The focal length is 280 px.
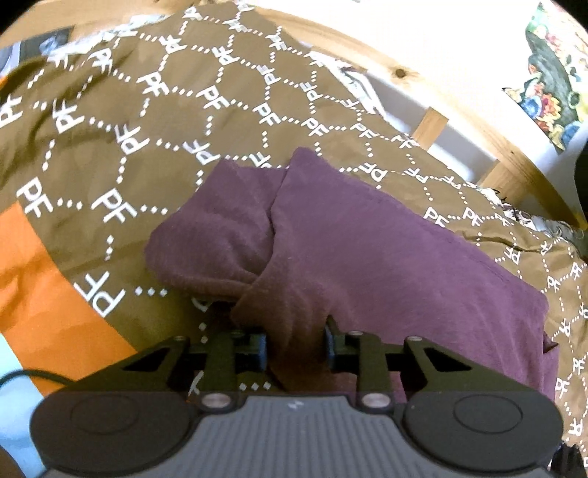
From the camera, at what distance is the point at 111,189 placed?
17.8cm

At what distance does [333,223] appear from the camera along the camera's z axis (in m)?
0.254

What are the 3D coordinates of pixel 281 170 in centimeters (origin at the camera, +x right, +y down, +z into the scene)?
(-1.5, -8.7, 27.1)

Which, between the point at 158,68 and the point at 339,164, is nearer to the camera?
the point at 158,68

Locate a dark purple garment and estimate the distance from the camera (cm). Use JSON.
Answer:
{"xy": [367, 250], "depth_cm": 25.0}

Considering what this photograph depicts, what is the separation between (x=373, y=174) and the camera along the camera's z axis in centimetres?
32.8

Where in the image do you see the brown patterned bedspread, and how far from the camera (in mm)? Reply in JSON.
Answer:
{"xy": [147, 121], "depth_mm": 207}

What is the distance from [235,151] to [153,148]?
0.088 meters

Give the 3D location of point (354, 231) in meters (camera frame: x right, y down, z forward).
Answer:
(0.054, -0.023, 0.256)

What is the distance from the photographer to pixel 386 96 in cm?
46.1

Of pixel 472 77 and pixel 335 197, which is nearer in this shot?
pixel 335 197

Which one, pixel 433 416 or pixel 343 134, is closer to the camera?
pixel 433 416

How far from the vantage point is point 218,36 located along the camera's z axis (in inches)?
10.26

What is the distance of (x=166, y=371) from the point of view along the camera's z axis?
7.1 cm

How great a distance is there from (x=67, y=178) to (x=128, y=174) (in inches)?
2.18

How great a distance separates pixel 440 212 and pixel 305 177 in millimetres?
186

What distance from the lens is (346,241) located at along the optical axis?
0.247 meters

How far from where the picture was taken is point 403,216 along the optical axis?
29.4cm

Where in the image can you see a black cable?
(28, 372)

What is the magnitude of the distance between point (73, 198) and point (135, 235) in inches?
2.40
